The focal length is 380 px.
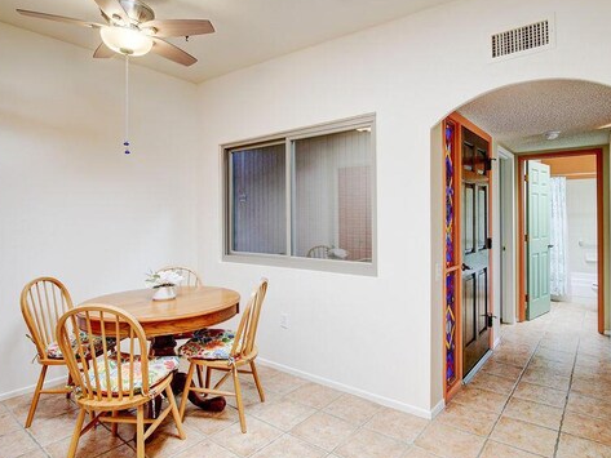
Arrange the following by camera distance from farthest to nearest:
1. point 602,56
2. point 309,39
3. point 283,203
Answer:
point 283,203 > point 309,39 > point 602,56

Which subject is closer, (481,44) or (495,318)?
(481,44)

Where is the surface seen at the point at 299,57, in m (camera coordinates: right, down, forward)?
(-0.05, -1.45, 3.13)

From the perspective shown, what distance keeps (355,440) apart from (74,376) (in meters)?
1.58

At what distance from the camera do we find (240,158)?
3.82m

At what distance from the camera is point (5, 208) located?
2.81 m

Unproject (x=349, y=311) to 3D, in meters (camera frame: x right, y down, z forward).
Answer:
(0.34, 0.62, 2.90)

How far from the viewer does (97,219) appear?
10.8 ft

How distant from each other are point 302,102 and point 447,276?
1.79 metres

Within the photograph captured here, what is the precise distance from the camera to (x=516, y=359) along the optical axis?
3588 mm

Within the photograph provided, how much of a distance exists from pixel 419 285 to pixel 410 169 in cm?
78

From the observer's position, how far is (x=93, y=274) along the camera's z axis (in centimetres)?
327

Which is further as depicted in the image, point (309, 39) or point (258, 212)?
point (258, 212)

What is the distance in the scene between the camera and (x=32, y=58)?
2.88m

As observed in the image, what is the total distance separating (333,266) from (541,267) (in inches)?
145

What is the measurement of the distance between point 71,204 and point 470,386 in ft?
11.7

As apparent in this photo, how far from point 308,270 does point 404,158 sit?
1.22 meters

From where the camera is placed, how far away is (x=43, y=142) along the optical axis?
2.97 m

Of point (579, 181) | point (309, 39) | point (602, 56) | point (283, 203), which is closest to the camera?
point (602, 56)

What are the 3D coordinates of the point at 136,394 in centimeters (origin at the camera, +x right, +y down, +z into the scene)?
(-85, 83, 196)

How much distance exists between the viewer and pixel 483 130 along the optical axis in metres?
3.60

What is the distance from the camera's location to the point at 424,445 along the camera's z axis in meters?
2.23

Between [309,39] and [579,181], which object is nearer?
[309,39]
